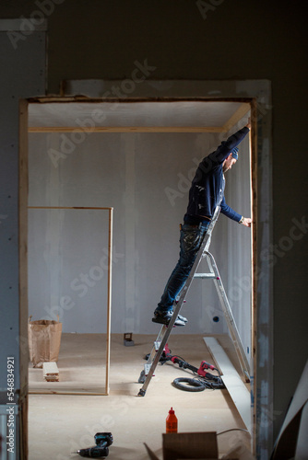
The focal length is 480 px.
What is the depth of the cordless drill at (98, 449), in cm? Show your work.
Endpoints: (82, 457), (111, 432)
Actual span ≈ 22.6 cm
Apparent span = sqrt((111 - 82)^2 + (457 - 432)^2) = 38 px
Depth = focal length * actual span / apparent span = 480 * 22.6 / 38 = 285.5 cm
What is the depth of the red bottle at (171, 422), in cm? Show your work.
Endpoints: (171, 407), (171, 433)
Actual span ≈ 16.1 cm
Apparent span = 433 - 407 = 26 px
Depth = focal length * actual span / apparent span = 480 * 16.1 / 26 = 297.2 cm
